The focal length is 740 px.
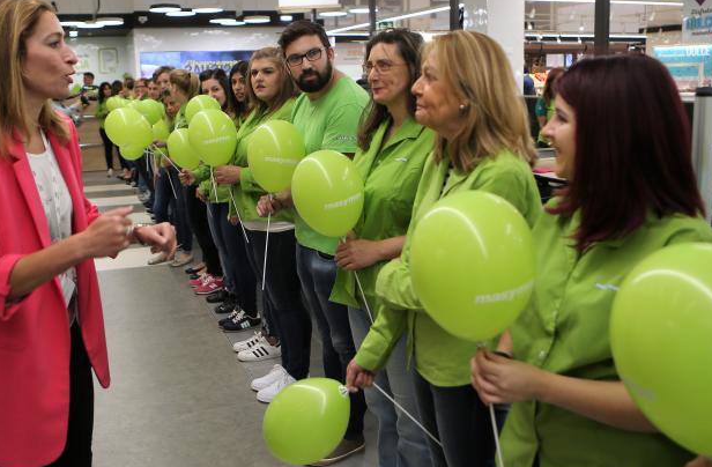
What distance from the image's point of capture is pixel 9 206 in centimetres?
157

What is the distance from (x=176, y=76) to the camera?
5.62m

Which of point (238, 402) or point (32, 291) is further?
point (238, 402)

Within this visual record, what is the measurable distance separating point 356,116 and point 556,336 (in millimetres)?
1723

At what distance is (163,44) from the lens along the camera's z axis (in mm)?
16269

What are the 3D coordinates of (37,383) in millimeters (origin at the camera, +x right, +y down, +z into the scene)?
(-695, 326, 1630)

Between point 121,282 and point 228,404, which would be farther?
point 121,282

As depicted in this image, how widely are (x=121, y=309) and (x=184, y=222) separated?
1.65 meters

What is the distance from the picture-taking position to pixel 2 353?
159 cm

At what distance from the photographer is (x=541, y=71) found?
16996 mm

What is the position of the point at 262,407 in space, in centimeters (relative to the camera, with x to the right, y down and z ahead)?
(-46, 85, 365)

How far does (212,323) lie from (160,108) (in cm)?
234

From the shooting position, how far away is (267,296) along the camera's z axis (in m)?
3.82

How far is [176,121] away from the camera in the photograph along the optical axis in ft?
17.7

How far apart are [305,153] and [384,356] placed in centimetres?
128

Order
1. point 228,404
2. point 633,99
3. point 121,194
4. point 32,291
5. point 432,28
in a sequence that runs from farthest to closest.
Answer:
1. point 432,28
2. point 121,194
3. point 228,404
4. point 32,291
5. point 633,99

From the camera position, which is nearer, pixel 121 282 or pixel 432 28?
pixel 121 282

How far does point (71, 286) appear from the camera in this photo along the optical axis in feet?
6.00

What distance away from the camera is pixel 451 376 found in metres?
1.81

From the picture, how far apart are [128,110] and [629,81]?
4.61m

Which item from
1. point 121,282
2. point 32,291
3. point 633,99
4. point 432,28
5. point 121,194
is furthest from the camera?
point 432,28

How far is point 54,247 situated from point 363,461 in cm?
194

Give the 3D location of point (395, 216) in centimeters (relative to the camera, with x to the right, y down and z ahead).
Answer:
(13, -5, 236)
